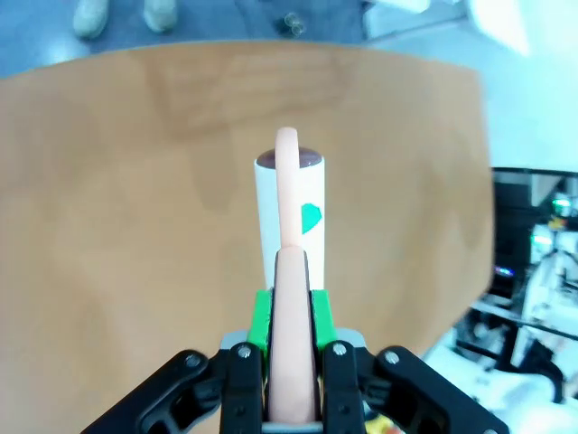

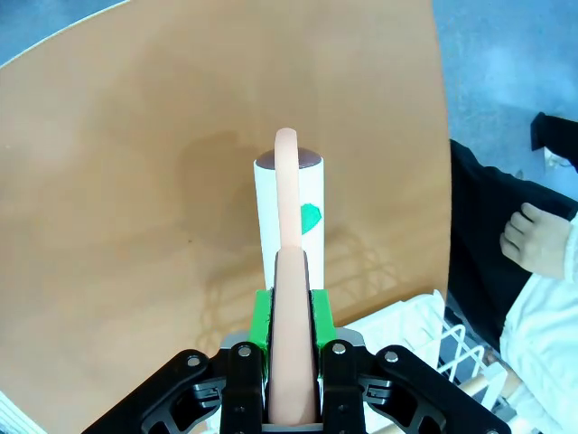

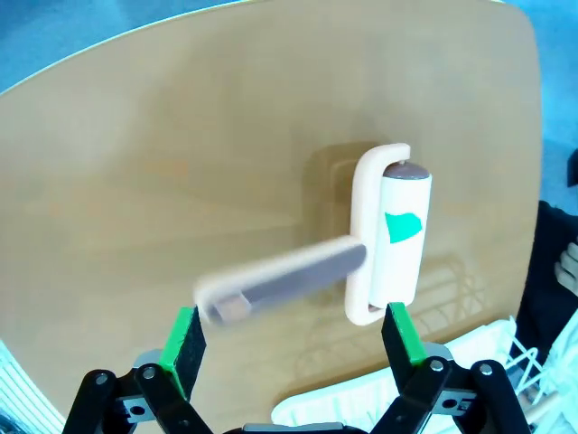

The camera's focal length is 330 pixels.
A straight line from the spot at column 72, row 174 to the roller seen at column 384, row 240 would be 9 inches long.
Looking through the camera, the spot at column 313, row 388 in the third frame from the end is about 4 inches away.
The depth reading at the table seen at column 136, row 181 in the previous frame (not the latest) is 9 inches.
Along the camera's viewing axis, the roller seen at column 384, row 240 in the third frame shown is 8 inches out.
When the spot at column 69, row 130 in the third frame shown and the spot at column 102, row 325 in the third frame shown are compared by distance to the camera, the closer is the spot at column 69, row 130 in the third frame shown.
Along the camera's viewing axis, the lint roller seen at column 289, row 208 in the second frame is 6 inches out.
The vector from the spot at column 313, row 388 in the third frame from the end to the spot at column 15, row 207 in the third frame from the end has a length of 11 inches.
